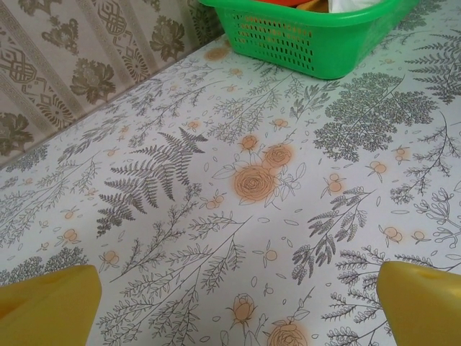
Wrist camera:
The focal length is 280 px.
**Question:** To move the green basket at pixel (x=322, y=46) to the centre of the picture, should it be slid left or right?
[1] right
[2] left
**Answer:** [2]

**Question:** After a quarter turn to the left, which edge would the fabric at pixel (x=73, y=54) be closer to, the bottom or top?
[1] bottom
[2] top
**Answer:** [1]

